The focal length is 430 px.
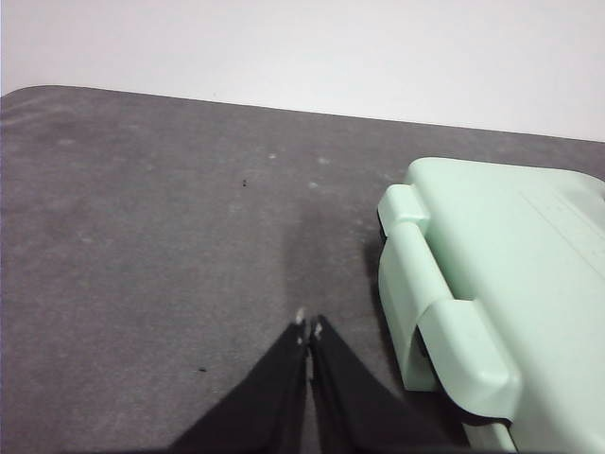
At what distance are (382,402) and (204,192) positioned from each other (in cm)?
37.5

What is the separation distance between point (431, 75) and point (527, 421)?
0.611m

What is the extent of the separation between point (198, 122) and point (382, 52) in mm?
299

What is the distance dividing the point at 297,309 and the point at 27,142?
377 mm

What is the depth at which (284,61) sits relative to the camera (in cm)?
65.7

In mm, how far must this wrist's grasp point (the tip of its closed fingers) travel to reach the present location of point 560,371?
109

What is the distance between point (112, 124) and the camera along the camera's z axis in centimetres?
55.1

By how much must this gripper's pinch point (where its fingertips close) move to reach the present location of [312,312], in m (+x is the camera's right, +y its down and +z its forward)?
(0.001, 0.030, 0.179)

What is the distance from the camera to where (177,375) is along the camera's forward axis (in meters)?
0.246

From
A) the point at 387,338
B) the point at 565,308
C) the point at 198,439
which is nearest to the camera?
the point at 198,439

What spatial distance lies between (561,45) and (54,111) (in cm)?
74.0

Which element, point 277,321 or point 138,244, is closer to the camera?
point 277,321

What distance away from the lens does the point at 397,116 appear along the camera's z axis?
2.339ft

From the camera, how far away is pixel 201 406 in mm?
232

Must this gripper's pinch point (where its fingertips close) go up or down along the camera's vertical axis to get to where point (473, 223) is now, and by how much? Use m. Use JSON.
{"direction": "up", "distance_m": 0.032}

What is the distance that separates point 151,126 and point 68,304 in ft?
1.104

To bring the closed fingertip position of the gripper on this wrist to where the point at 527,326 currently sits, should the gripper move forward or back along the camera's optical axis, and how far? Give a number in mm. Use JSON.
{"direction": "forward", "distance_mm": 65}

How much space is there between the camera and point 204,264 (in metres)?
0.332

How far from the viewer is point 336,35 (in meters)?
0.642

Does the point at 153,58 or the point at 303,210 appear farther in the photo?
the point at 153,58

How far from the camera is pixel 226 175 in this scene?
466mm

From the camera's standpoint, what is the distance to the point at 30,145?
1.538ft

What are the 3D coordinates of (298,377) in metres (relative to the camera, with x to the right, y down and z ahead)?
(-0.003, 0.034, 0.097)

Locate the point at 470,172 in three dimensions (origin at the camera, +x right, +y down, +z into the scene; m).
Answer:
(0.122, -0.041, 0.326)

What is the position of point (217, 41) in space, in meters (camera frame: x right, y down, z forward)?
(-0.135, -0.273, 0.633)

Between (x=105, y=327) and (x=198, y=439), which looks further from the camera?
(x=105, y=327)

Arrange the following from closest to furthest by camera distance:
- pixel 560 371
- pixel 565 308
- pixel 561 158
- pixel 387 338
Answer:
1. pixel 560 371
2. pixel 565 308
3. pixel 387 338
4. pixel 561 158
